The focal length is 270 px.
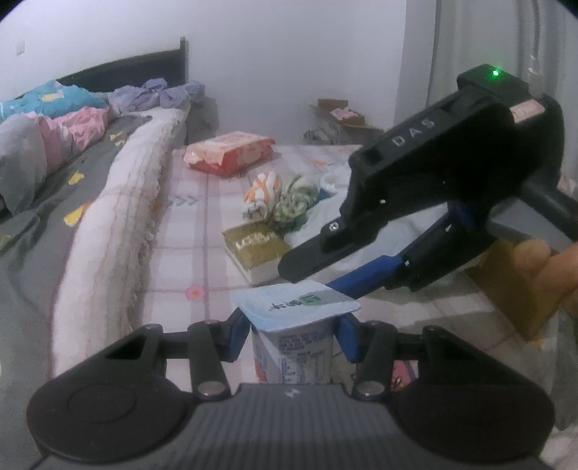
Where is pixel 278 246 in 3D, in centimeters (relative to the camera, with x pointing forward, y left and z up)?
(28.2, 1.6, 0.2)

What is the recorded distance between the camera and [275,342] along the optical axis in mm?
116

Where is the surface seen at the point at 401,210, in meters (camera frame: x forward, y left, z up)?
(0.112, -0.047, 0.016)

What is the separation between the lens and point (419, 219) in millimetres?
227

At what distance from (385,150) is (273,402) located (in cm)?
9.3

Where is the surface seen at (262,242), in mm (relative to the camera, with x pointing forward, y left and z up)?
(283, 33, 5)

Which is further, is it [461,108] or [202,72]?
[202,72]

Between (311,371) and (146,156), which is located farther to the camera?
(146,156)

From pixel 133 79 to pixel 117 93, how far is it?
0.553ft

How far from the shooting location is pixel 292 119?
1954 mm

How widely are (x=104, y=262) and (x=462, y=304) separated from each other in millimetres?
371

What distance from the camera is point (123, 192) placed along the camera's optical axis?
29.5 cm

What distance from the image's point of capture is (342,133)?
5.781 feet

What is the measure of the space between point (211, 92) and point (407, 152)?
200.4cm

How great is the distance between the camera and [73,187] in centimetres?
36.6

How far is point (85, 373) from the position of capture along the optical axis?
5.3cm

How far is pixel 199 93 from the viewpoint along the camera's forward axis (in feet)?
4.92

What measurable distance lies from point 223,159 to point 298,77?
1.72 meters

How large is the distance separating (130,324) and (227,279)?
112 mm

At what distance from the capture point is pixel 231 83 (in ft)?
5.44

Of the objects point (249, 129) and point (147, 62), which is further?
point (249, 129)

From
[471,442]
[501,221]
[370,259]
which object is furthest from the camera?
[370,259]

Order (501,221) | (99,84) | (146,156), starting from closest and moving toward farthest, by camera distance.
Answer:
1. (501,221)
2. (146,156)
3. (99,84)
